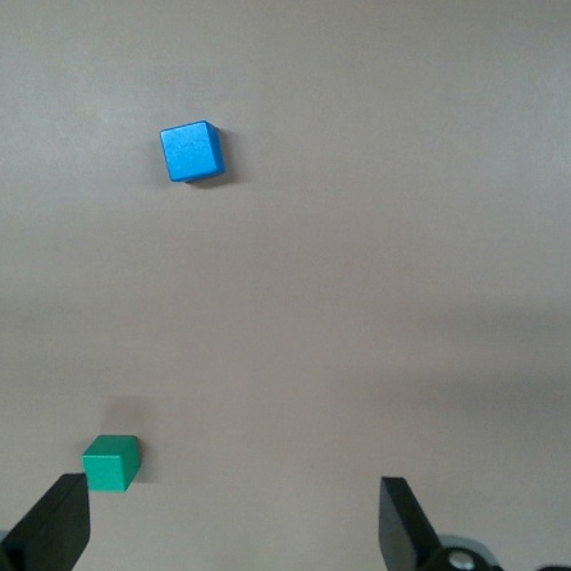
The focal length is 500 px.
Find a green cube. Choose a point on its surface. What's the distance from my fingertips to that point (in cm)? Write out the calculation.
Where the fingertips would meet: pixel (239, 489), depth ≈ 16.4 cm
Green cube: pixel (110, 462), depth ≈ 57.5 cm
Forward = object depth - fingertip depth = 57.5 - 16.4 = 41.1 cm
Right of the fingertips ≈ -17.7 cm
Down from the fingertips ≈ 11.9 cm
Total distance = √(forward² + right² + down²) = √(41.1² + (-17.7)² + 11.9²) = 46.3 cm
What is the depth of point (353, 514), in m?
0.62
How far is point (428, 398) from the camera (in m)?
0.57
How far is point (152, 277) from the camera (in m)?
0.57
